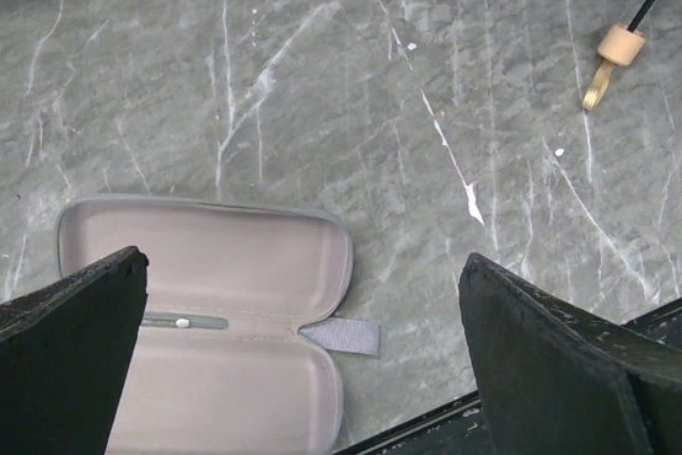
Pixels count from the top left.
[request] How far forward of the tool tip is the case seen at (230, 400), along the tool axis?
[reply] 0.03 m
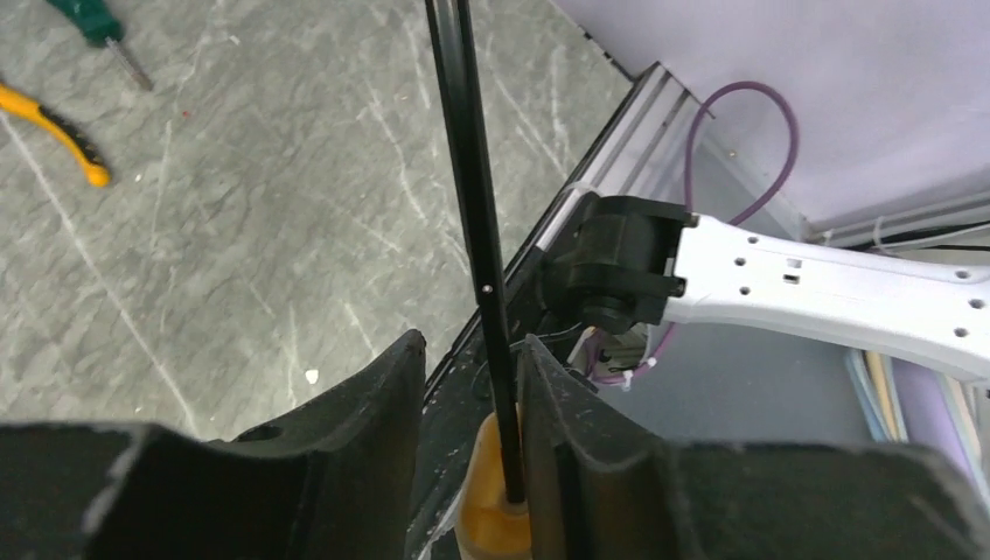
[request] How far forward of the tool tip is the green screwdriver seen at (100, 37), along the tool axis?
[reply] 0.26 m
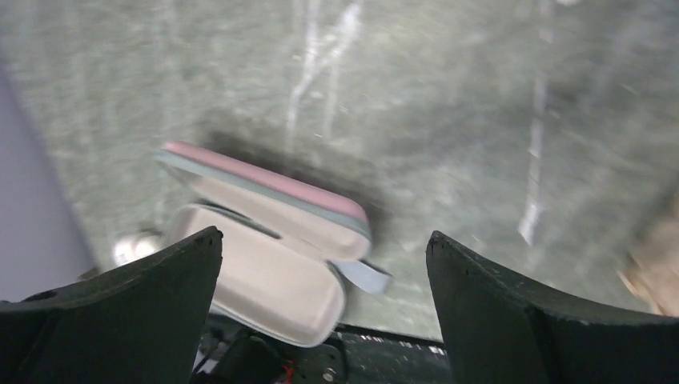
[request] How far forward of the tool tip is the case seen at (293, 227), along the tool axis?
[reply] 0.09 m
